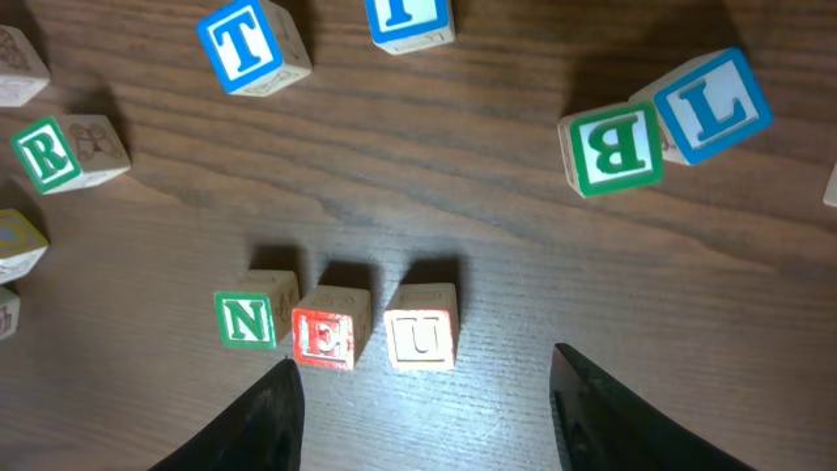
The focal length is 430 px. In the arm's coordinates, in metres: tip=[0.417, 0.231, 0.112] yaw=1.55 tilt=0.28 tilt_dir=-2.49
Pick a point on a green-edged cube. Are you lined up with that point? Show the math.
Green-edged cube: pixel (611, 151)
Where the gripper would land: (458, 256)
Error right in the image ~ 0.058 m
Error up in the image ~ 0.052 m
Image right, in the arm's axes = (cos(yaw), sin(yaw)) = (cos(1.55), sin(1.55)) = (0.021, 1.000)
Image up, in the arm's axes = (-sin(yaw), cos(yaw)) = (-1.000, 0.021)
Move = error right * image right + error up * image up = 0.058 * (0.021, 1.000) + 0.052 * (-1.000, 0.021) = (-0.051, 0.059) m
Goal = tip + move = (0.417, 0.231) + (-0.051, 0.059) = (0.366, 0.290) m
Length of the move = sqrt((-0.051)**2 + 0.059**2) = 0.078 m
Lined up (within 0.02 m)? 0.078 >= 0.02, so no
